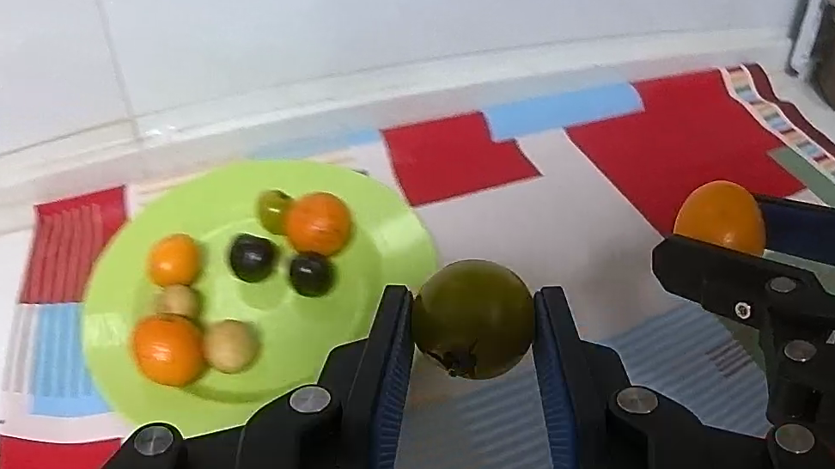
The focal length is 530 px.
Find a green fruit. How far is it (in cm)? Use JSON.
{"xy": [471, 314], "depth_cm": 10.5}
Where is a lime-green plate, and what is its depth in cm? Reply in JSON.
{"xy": [390, 249], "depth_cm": 30.8}
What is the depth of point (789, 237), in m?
0.16
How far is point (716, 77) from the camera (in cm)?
51.1
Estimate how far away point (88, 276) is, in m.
0.27
